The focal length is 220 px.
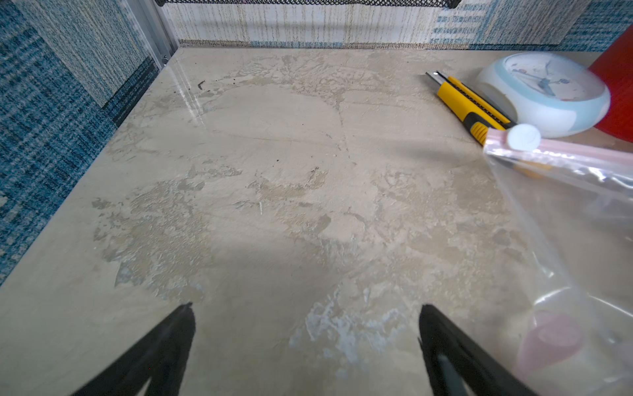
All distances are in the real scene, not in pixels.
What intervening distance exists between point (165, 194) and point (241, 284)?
0.371ft

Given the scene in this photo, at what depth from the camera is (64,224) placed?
0.629 ft

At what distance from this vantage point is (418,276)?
0.531 feet

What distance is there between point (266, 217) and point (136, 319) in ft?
0.360

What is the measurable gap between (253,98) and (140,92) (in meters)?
0.206

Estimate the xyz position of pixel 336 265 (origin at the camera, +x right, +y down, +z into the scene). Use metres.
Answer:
(0.023, 0.052, 0.168)

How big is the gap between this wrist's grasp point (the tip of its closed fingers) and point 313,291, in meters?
0.065

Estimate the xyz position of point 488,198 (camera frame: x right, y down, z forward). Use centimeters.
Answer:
(16.2, 0.5, 19.6)

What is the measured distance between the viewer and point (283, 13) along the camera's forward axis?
34.1 cm

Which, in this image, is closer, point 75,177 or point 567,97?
point 567,97

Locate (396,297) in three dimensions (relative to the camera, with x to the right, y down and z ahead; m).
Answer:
(0.064, 0.069, 0.155)

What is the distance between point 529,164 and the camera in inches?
8.19

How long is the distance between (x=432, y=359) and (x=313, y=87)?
0.933 feet

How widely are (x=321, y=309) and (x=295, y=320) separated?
0.75 inches

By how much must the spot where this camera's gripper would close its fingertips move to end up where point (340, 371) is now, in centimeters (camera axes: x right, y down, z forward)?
(2.1, 5.1, 3.9)

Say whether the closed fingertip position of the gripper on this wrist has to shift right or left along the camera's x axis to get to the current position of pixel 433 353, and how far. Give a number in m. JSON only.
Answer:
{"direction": "right", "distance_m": 0.049}

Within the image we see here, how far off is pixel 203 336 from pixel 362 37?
415mm

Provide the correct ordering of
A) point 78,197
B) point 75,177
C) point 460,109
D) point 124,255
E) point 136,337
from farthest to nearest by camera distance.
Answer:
point 75,177 → point 460,109 → point 78,197 → point 124,255 → point 136,337

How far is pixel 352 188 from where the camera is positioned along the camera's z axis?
205 millimetres

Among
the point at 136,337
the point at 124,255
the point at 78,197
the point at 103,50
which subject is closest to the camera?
the point at 136,337

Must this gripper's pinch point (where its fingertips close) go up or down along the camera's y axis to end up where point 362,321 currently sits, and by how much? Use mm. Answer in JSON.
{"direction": "down", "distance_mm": 30}

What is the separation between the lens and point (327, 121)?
0.255m

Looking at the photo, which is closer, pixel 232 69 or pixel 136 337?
pixel 136 337

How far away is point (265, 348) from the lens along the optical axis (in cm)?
14.1

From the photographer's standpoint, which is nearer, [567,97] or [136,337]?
[136,337]

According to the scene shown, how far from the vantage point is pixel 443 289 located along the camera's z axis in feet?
0.515

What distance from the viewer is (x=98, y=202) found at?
203 mm
